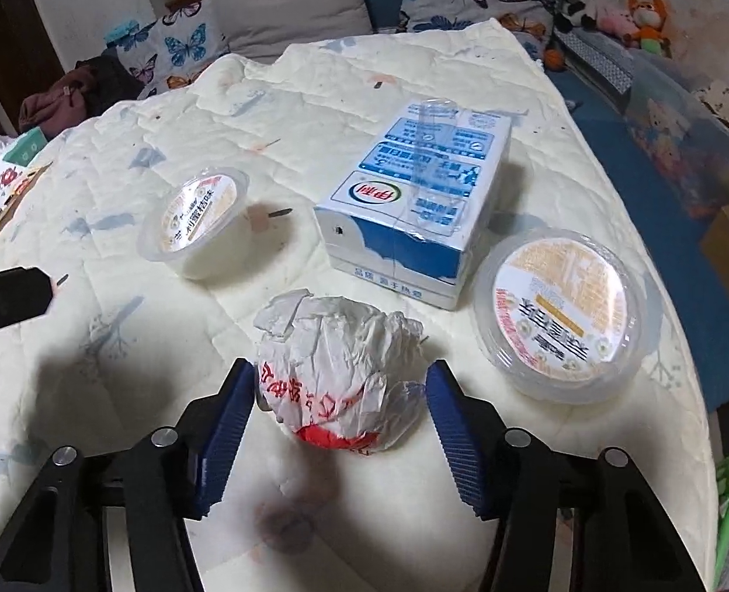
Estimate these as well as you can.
pixel (243, 197) depth value: 164 mm
sensor-to-pixel (339, 500) distance: 116 mm
viewer distance to pixel (312, 265): 180 mm
